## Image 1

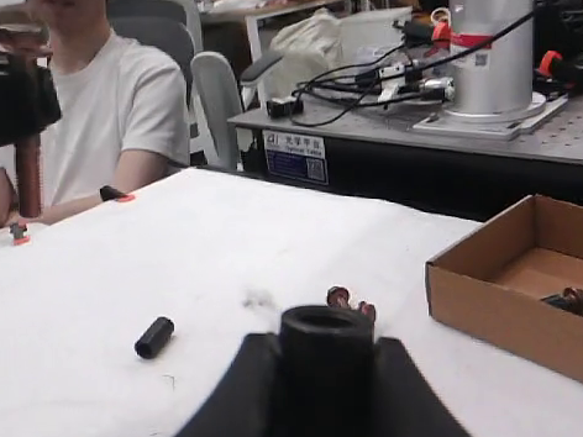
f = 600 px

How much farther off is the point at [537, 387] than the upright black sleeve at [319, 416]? 28.0 cm
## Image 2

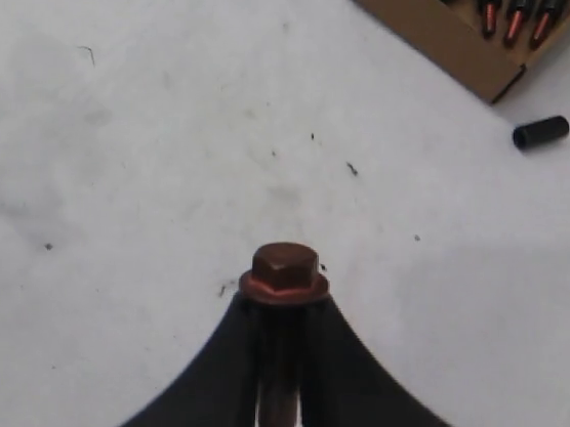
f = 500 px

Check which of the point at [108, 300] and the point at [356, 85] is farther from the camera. The point at [356, 85]
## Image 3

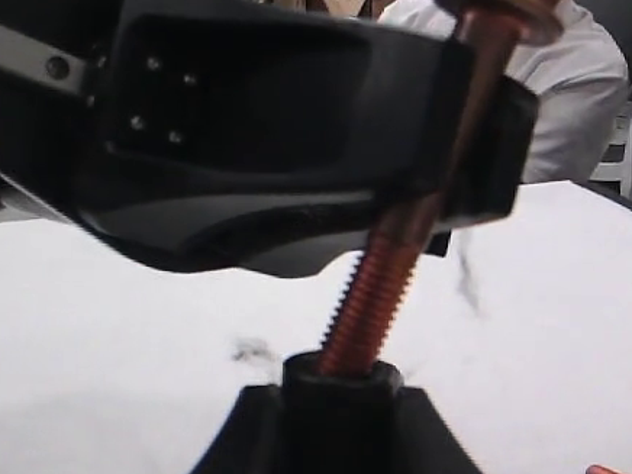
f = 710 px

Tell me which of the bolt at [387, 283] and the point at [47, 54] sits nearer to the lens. The bolt at [387, 283]
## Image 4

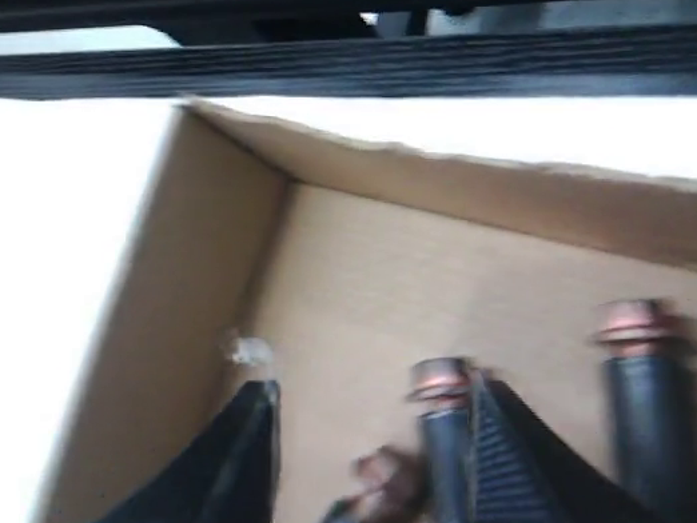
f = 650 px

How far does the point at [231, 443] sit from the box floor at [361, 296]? 10.4 cm
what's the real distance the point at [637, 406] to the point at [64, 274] 20.4 cm
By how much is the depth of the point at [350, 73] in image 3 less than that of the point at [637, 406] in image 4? 3.5 cm
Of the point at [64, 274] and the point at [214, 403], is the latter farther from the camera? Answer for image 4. No
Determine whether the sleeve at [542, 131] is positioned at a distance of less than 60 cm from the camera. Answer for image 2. Yes
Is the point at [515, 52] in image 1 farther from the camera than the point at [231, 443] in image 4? Yes
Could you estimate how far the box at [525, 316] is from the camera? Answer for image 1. 39.3 cm
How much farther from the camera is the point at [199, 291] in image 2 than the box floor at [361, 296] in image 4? 12.4 cm
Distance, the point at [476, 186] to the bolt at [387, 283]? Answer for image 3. 2.0 cm
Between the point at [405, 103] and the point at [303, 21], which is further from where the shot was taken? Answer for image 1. The point at [303, 21]
